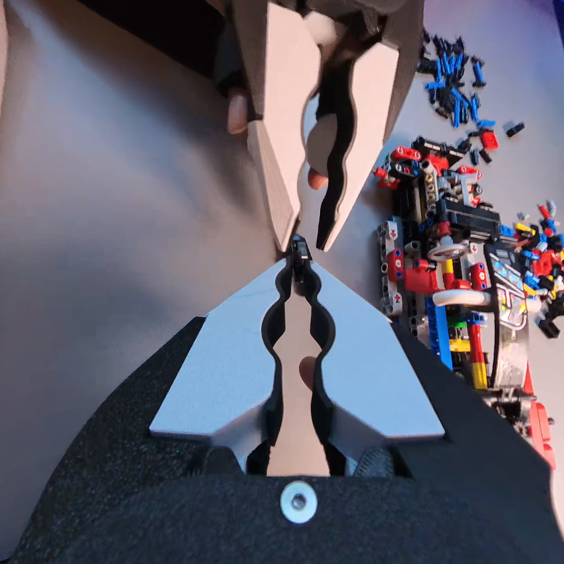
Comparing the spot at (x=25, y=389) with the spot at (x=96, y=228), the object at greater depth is the spot at (x=96, y=228).
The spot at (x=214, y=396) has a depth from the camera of 7.2cm.
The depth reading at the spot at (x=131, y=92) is 20.8cm.
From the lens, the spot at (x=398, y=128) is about 27.3cm away.
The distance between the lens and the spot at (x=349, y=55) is 15.5cm.
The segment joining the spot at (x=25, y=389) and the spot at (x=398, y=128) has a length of 32.2cm.
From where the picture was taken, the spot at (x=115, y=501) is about 5.4cm away.
